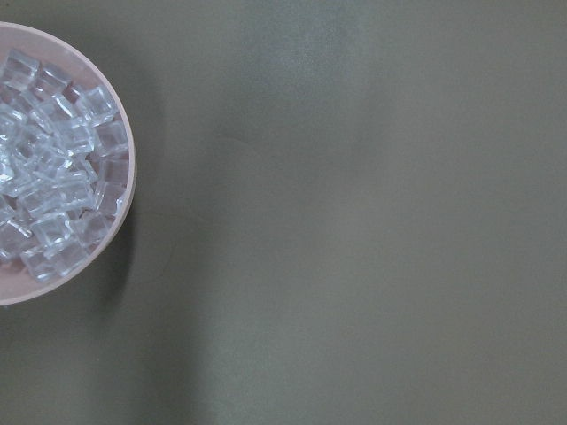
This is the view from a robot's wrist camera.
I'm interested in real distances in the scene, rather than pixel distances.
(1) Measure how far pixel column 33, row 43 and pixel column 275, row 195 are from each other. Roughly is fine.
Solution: About 23 cm, straight-line.
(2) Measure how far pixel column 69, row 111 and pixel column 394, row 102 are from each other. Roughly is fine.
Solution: About 30 cm, straight-line.
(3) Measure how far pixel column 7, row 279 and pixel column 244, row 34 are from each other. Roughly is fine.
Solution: About 30 cm, straight-line.
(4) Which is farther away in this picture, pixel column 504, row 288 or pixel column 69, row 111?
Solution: pixel column 504, row 288
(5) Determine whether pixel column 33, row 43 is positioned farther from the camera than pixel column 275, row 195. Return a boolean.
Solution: False
